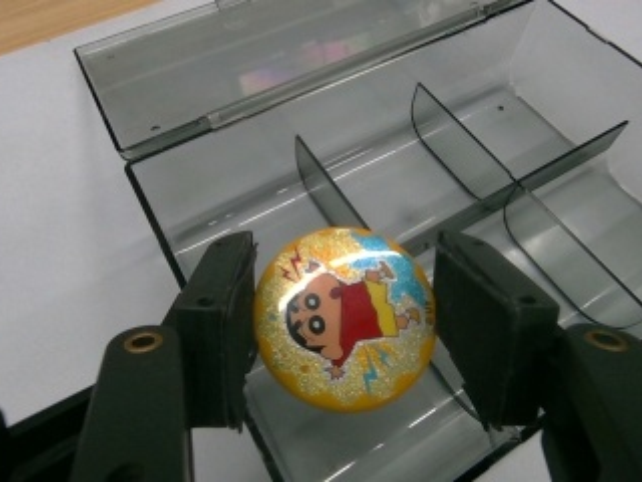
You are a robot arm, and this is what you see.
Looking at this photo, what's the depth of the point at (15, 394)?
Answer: Around 142 millimetres.
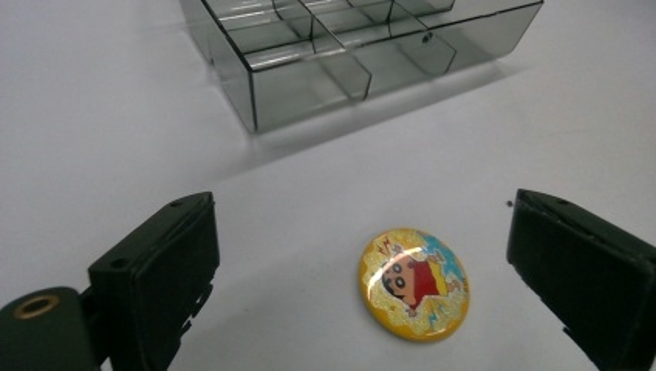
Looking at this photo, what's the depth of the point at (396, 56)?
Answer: Around 162 millimetres.
